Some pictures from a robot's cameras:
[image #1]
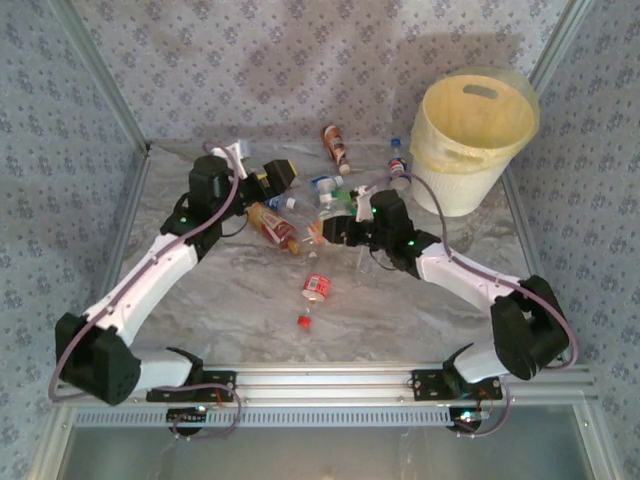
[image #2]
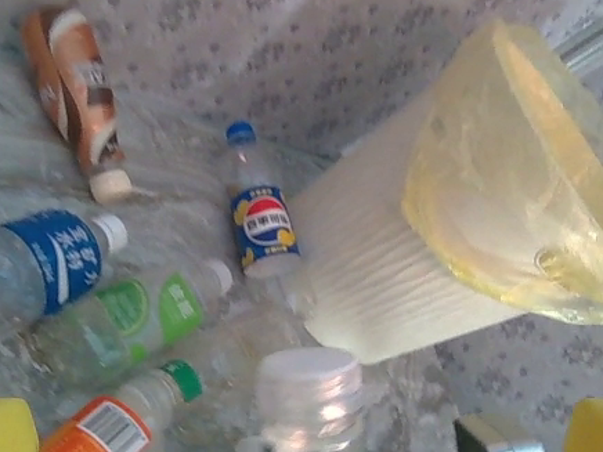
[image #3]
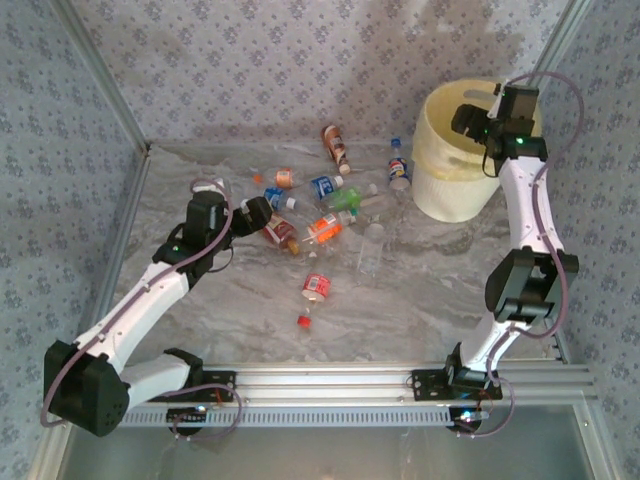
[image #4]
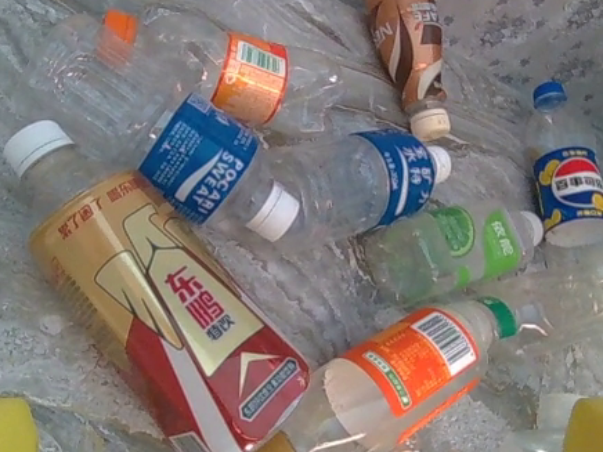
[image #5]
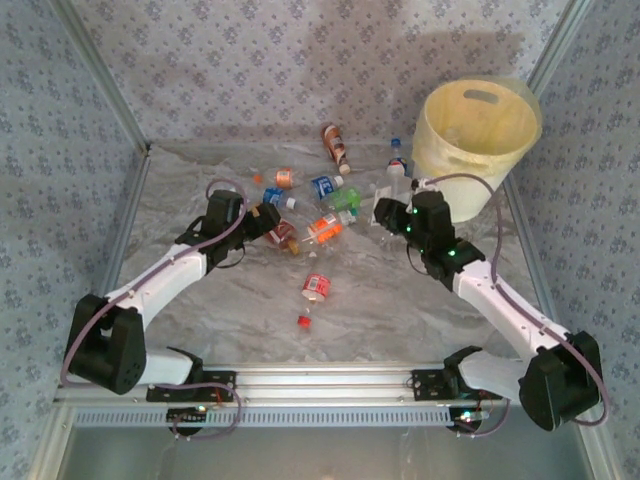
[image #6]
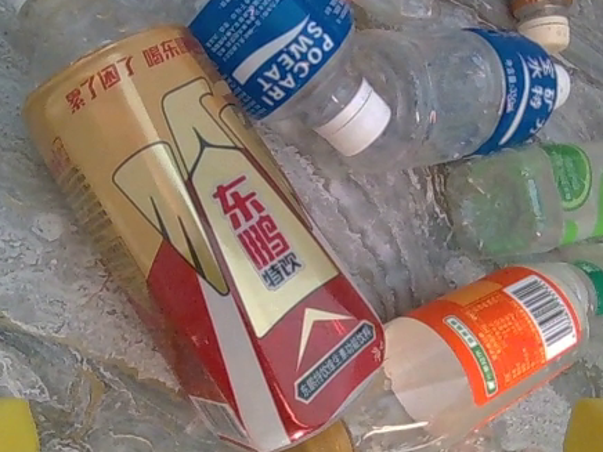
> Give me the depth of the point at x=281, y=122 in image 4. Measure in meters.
around 0.352 m
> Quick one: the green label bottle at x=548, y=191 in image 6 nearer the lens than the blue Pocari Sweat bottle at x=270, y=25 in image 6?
nope
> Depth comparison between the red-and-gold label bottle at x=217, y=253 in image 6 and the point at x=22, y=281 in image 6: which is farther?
the point at x=22, y=281 in image 6
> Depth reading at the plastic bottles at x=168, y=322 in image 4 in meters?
around 0.234 m
